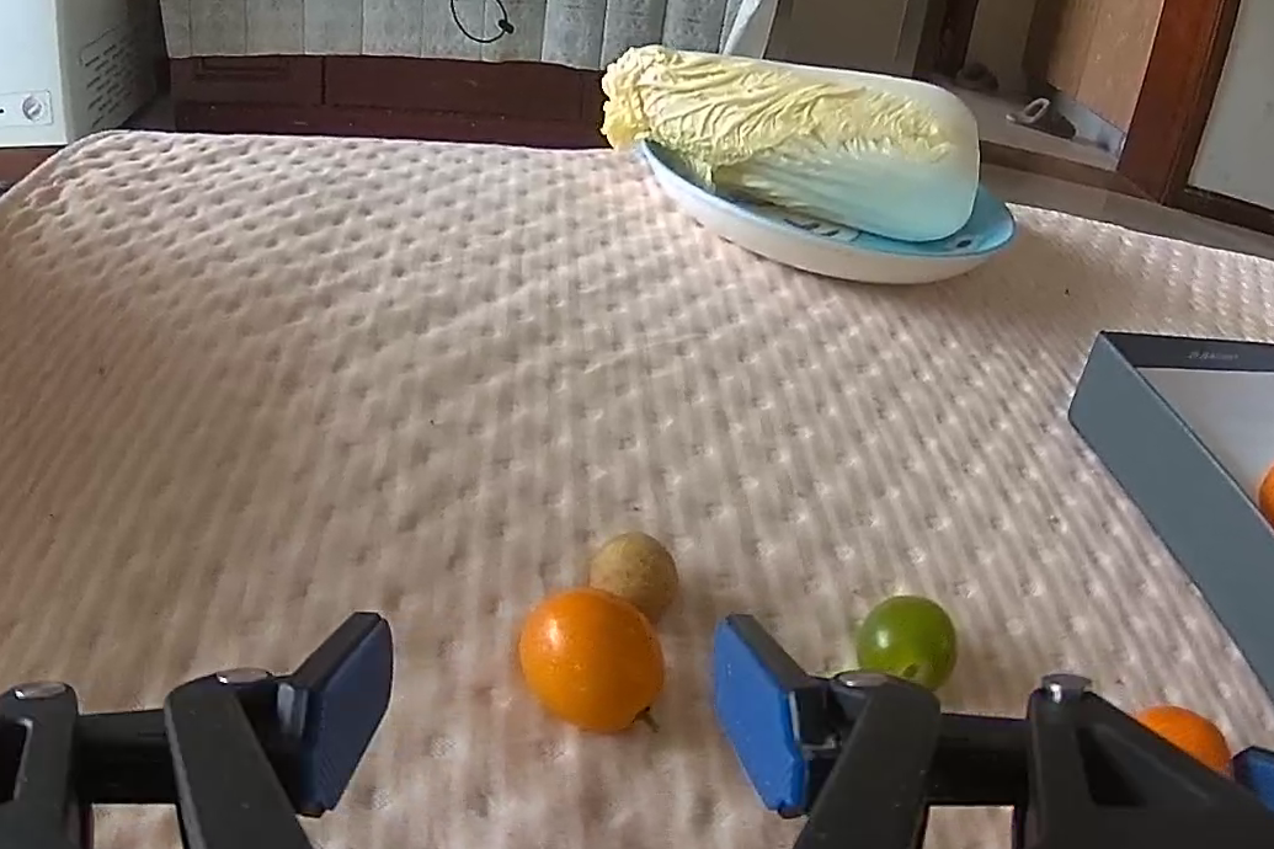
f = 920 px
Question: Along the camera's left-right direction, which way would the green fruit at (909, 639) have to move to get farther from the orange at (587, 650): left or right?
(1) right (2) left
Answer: (1)

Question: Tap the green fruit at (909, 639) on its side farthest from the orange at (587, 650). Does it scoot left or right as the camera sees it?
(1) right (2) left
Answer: (2)

